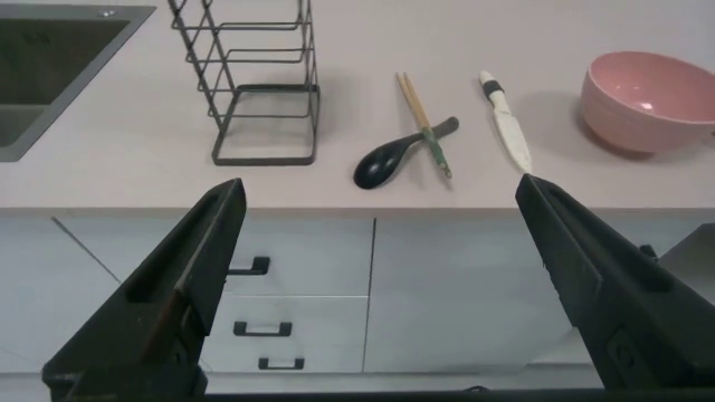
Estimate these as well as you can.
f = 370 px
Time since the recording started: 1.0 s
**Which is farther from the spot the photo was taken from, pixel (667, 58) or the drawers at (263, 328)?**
The drawers at (263, 328)

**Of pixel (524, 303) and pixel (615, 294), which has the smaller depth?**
Pixel (615, 294)

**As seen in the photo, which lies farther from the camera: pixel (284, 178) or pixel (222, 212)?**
Pixel (284, 178)

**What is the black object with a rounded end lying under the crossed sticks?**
It is a black spoon.

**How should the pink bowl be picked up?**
Grip it gently by the rim and keep it level so it doesn't slip or tip.

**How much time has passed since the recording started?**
1.0 s have passed since the recording started.

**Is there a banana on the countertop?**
No, there is no banana on the countertop.

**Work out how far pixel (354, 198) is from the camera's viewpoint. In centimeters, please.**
36.6 centimetres

